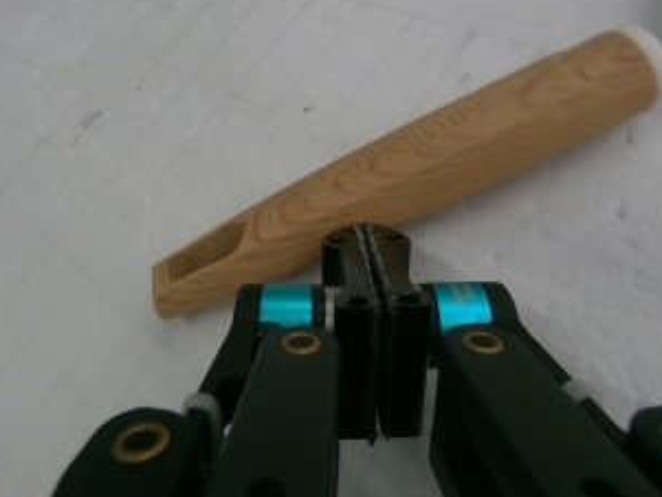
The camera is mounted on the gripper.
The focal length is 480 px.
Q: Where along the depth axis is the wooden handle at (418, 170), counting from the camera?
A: 10.6 cm.
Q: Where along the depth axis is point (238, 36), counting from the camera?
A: 16.3 cm.
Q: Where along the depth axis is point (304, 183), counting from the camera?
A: 11.5 cm.
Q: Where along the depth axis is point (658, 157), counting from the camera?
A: 10.6 cm.
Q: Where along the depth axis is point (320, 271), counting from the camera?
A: 11.6 cm.
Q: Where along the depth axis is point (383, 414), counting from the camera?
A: 7.8 cm.
